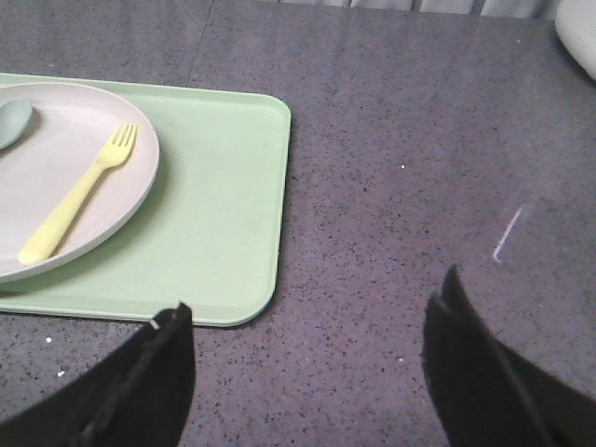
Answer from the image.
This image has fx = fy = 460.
The gap from the gripper tips to the fork at x=40, y=246 is around 29.4 centimeters.
In the left-right direction, the tray at x=199, y=246 is displaced from the claw by 7.9 centimeters left.
Measured from the fingertips in the gripper frame, the spoon at x=17, y=111 lies 25.8 centimeters left, 1.0 centimeters up and 32.6 centimeters forward.
The lateral correction needed for the plate at x=75, y=118 is to the left.
